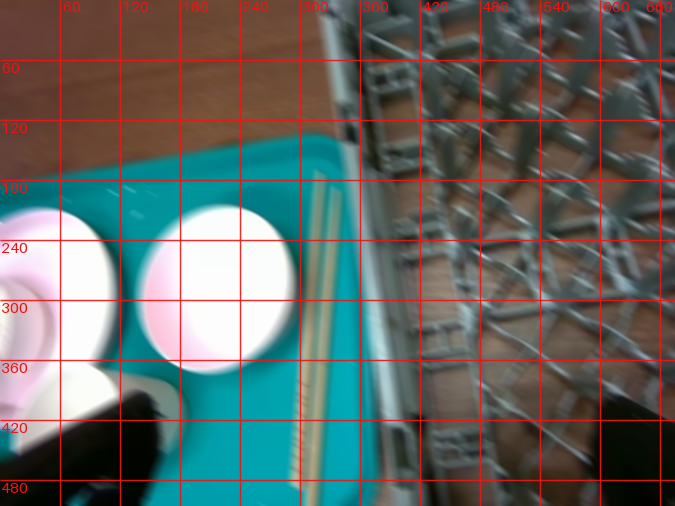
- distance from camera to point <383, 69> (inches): 14.7
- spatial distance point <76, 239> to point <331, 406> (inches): 10.8
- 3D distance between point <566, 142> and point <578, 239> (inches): 3.0
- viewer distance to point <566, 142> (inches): 12.9
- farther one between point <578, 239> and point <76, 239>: point <76, 239>
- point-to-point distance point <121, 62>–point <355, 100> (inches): 12.5
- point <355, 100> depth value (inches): 11.7
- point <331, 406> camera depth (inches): 13.3
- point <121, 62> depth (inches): 19.2
